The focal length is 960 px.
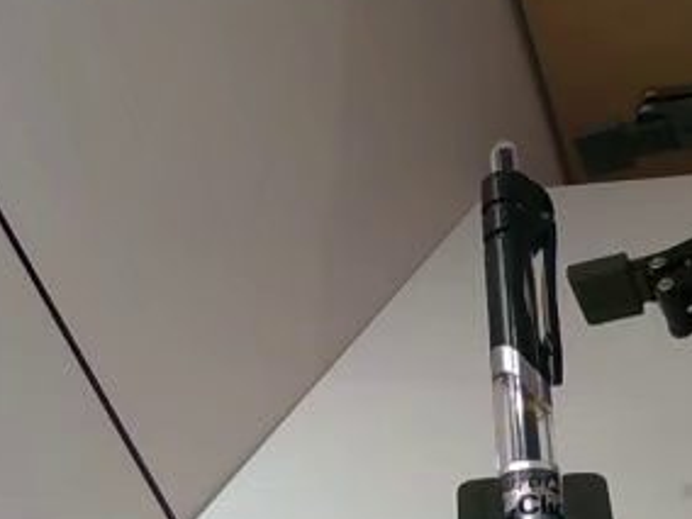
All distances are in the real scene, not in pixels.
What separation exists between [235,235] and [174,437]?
130 millimetres

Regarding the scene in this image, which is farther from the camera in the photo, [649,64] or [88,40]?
[649,64]

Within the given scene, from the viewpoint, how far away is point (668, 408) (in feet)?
1.726

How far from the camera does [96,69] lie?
55.5 centimetres

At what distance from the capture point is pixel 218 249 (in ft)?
2.044

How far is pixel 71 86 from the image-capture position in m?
0.543

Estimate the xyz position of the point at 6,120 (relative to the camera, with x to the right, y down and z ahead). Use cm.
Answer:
(-17.0, -7.2, 51.3)

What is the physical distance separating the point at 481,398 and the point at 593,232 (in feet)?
0.672

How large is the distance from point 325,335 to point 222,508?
0.149 meters

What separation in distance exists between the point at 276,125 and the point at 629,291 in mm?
425

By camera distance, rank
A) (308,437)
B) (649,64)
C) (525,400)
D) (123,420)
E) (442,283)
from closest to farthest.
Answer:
(525,400) → (123,420) → (308,437) → (442,283) → (649,64)

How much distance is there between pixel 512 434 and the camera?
166 millimetres

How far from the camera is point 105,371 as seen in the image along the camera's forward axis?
55.8 cm

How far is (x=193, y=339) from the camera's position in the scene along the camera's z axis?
23.86 inches

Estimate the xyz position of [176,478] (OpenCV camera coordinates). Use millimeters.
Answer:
(-96, 127, 594)

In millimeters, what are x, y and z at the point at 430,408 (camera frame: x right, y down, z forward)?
(54, 93, 614)

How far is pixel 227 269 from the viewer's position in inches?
24.81

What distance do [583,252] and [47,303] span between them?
38.2cm

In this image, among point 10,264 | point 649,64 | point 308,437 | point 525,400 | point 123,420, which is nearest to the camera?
point 525,400

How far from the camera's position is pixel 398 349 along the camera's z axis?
2.272ft

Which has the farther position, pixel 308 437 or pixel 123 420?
pixel 308 437

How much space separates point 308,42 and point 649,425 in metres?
0.356
